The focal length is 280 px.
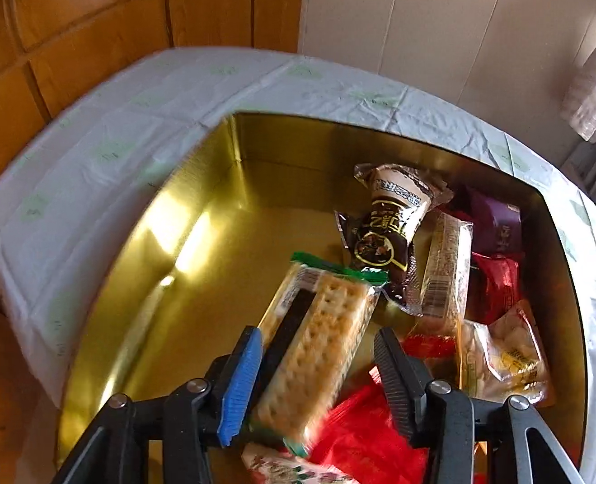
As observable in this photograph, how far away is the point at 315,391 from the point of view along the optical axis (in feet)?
0.37

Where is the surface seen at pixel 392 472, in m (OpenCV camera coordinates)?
(0.045, 0.113, 0.096)

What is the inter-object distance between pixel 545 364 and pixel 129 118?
0.49 m

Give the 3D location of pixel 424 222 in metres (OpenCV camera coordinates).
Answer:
(0.093, -0.016, 0.192)

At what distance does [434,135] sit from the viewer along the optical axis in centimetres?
27.5

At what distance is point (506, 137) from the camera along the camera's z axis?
0.30 m

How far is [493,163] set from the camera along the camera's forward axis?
0.26 m

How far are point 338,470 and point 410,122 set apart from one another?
13.07 inches

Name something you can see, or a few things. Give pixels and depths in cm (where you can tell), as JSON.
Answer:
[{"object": "narrow clear-wrapped bar", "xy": [446, 270]}, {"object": "purple packet", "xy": [498, 222], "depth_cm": 17.0}, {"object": "dark red packet", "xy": [498, 288], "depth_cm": 15.1}, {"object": "gold-lined rectangular tin box", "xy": [211, 234], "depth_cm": 19.5}, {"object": "bright red foil wrapper", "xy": [369, 450], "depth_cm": 10.4}]

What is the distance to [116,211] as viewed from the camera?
0.668ft

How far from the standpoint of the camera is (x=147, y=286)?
0.15 m

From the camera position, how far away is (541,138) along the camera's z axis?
2.720 feet

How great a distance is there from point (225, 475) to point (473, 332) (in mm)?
158

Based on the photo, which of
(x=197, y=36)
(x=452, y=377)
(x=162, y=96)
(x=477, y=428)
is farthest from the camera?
(x=197, y=36)

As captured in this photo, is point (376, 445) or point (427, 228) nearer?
point (376, 445)

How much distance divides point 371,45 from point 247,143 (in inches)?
45.86

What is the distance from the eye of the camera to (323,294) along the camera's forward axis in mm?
142

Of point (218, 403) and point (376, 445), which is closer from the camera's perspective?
point (218, 403)
